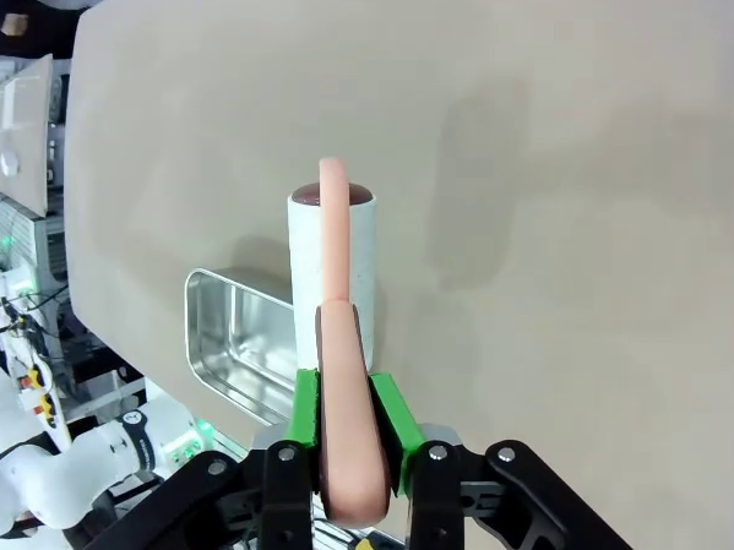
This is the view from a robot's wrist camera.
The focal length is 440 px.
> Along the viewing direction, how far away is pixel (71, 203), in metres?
0.677
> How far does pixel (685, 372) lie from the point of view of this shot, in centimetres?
24.3
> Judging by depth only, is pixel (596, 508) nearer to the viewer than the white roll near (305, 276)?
no
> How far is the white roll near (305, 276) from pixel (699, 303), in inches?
9.7
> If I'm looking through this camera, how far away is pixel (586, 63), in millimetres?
244
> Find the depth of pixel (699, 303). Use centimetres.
23.2
